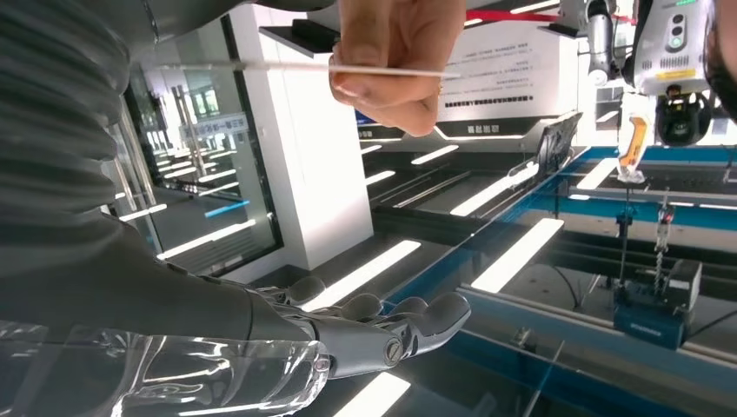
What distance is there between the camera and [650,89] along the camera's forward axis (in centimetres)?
149.9

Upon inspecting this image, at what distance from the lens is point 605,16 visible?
156.8 cm

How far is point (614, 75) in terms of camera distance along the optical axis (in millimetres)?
1597

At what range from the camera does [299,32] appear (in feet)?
3.98
